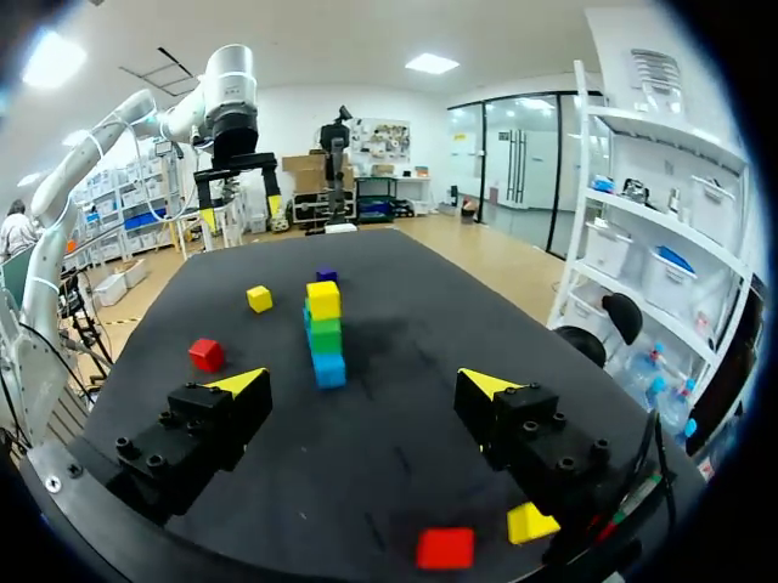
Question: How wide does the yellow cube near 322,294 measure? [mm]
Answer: 32 mm

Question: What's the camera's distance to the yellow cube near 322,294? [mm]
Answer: Approximately 263 mm.

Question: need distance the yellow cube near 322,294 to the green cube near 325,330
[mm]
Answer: 38 mm

